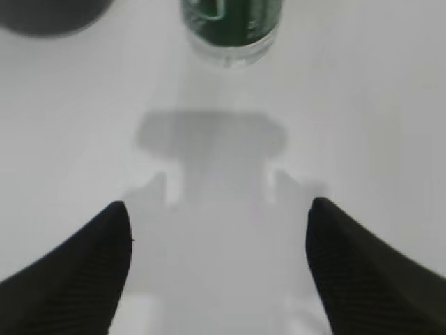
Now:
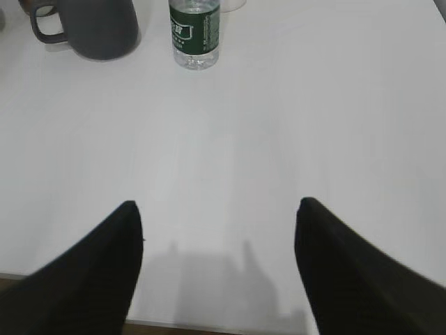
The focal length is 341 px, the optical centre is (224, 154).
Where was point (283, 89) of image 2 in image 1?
[404, 127]
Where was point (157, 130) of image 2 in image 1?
[147, 218]
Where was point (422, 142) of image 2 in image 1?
out of view
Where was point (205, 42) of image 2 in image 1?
[253, 24]
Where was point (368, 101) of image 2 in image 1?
out of view
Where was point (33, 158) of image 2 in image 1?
out of view
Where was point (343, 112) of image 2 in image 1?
out of view
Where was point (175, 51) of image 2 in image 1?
[188, 27]
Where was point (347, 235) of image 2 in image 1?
on the gripper
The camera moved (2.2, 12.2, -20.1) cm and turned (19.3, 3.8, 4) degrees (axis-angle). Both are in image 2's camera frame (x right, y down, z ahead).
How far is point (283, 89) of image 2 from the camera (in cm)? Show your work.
Same point in image 1: (404, 127)
Lens distortion: small
Without the rotation = (404, 127) rotated by (-19.3, -3.8, -4) degrees = (382, 231)
Parallax in y = 231 - 89 = 142 px
Pixels from centre = 231 - 154 = 77 px
Depth = (focal length * move down - pixels from centre * move ahead) / parallax = (341 * 12.2 - 77 * (-20.1)) / 142 = (4160.2 - (-1547.7)) / 142 = 5707.9 / 142 = 40.2 cm
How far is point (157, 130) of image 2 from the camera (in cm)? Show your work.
Same point in image 1: (147, 218)
Lens distortion: small
Without the rotation = (147, 218) rotated by (-19.3, -3.8, -4) degrees = (120, 360)
Parallax in y = 360 - 130 = 230 px
Pixels from centre = 360 - 154 = 206 px
Depth = (focal length * move down - pixels from centre * move ahead) / parallax = (341 * 12.2 - 206 * (-20.1)) / 230 = (4160.2 - (-4140.6)) / 230 = 8300.8 / 230 = 36.1 cm
